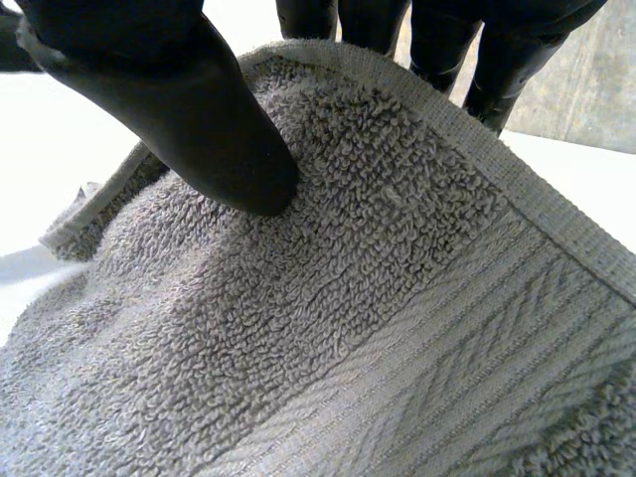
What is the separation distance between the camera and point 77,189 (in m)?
0.455

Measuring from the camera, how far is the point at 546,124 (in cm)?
61.0

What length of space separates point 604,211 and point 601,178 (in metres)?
0.099

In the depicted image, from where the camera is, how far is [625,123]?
1.759 feet

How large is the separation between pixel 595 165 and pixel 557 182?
3.49 inches

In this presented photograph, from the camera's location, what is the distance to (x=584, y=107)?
1.853 feet

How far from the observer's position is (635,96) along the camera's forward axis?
0.519 metres

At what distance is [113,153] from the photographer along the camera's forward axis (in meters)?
0.527

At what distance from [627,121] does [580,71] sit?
3.75 inches

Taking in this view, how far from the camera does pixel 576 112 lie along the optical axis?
0.575 meters

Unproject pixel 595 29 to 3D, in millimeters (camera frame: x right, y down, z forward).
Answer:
(380, -279, 525)

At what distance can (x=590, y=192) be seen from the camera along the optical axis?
1.451 feet

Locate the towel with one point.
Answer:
[349, 329]

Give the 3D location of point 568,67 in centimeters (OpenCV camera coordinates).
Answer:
(36.9, -24.4, 56.2)
